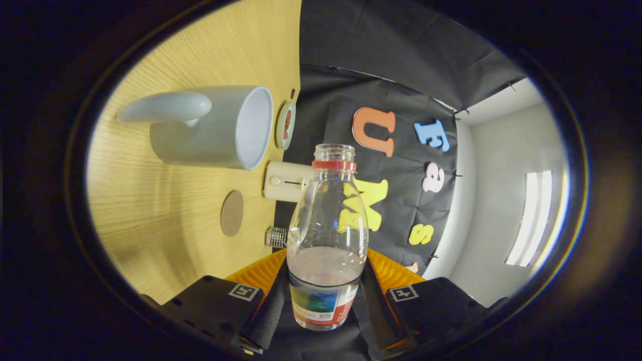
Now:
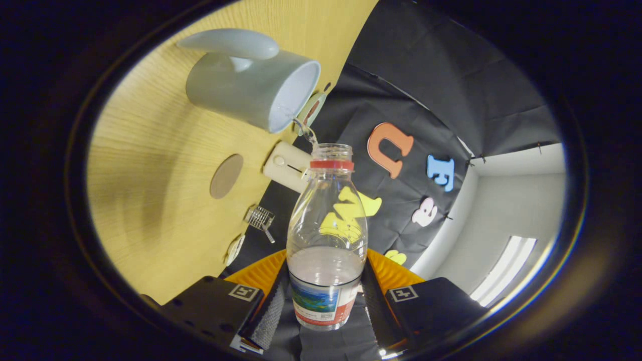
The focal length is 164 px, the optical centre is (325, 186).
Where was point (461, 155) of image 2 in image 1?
[445, 113]
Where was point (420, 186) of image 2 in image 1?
[417, 155]
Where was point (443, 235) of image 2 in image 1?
[459, 194]
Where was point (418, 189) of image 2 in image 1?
[417, 158]
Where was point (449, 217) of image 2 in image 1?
[458, 175]
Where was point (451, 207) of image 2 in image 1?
[455, 164]
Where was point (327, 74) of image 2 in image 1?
[287, 82]
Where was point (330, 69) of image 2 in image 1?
[287, 76]
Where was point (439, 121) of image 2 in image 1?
[410, 89]
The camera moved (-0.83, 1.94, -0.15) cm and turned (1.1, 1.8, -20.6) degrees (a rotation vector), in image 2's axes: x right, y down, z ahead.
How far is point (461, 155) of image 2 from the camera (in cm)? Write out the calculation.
Same point in image 1: (445, 113)
Lens distortion: too large to triangulate
Depth by eye ≈ 104.8 cm
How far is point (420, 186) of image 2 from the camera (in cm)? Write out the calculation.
Same point in image 1: (417, 155)
Lens distortion: too large to triangulate
Depth by eye ≈ 101.5 cm
